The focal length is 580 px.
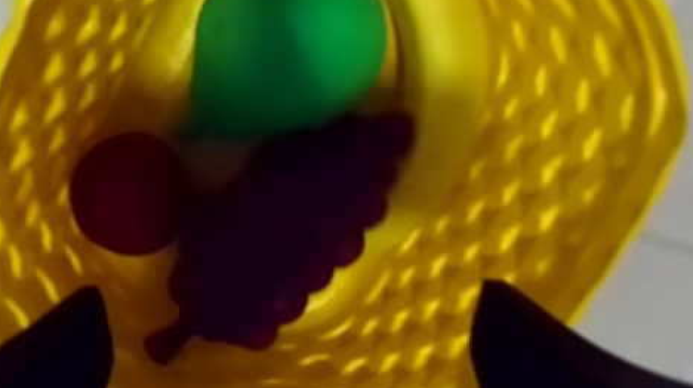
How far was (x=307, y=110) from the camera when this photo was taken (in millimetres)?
185

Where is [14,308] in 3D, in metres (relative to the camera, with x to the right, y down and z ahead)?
(-0.104, 0.037, 0.158)

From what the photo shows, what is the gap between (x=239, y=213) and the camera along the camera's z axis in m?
0.196

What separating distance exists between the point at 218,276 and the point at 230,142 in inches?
1.88

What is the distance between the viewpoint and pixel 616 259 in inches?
6.42

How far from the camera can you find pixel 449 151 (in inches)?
9.14

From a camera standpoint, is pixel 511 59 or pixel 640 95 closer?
pixel 640 95

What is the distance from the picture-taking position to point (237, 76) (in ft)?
0.583

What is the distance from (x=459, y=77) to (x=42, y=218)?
16.5 cm

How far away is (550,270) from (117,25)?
0.166 meters

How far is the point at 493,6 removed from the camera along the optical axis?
8.33 inches

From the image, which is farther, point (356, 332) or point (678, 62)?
point (356, 332)

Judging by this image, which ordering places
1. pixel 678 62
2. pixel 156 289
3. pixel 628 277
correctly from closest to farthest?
pixel 678 62, pixel 156 289, pixel 628 277

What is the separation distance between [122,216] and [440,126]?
12.8 centimetres

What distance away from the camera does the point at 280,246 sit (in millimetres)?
196

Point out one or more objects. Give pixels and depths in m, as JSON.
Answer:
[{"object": "banana", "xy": [430, 22], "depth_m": 0.212}, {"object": "basket", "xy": [539, 120], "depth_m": 0.209}, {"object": "small red fruit", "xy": [126, 191], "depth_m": 0.193}, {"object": "green pear", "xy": [282, 37], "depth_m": 0.173}]

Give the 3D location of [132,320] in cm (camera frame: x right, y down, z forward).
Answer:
(-8.4, 5.1, 21.4)

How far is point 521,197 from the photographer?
209 millimetres
